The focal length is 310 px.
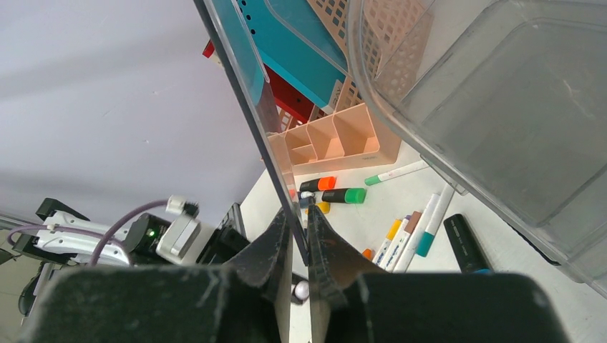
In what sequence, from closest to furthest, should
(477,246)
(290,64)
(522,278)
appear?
(522,278) → (477,246) → (290,64)

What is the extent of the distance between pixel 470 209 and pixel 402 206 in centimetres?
9.9

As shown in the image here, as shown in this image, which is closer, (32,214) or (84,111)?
(84,111)

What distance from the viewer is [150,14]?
0.694 m

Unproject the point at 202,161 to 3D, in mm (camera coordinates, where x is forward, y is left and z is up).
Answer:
(892, 293, 38)

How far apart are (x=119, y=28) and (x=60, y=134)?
29.9 cm

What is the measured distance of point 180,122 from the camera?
0.822m

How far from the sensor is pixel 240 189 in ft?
3.192

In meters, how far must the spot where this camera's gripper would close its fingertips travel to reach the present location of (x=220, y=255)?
0.251

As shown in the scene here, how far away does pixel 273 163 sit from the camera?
3.97 inches

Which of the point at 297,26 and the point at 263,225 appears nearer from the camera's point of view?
the point at 297,26

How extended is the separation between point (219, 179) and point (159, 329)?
3.074 ft

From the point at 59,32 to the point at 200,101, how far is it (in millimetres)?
316

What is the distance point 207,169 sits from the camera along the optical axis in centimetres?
90.8

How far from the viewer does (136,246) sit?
40.2 centimetres

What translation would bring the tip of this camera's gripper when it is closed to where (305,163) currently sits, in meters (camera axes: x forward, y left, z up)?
(0.489, -0.004, 0.040)

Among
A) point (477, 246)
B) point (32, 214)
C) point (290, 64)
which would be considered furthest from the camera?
point (32, 214)

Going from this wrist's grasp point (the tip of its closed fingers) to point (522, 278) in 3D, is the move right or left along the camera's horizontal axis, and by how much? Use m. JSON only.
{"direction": "right", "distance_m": 0.025}

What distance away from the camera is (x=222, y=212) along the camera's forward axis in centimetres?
99.5

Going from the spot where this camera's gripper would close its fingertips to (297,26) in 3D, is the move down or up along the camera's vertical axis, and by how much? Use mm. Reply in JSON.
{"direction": "up", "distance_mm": 261}

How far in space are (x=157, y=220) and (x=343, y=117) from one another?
13.02 inches

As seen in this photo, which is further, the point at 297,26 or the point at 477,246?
the point at 297,26

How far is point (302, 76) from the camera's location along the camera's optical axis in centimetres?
52.3

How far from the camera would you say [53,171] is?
0.777 meters

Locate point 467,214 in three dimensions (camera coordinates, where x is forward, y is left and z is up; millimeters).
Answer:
(366, -195, -48)

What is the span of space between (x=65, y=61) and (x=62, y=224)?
1.365 feet

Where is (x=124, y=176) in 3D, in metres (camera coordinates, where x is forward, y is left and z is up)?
(0.840, 0.491, -0.007)
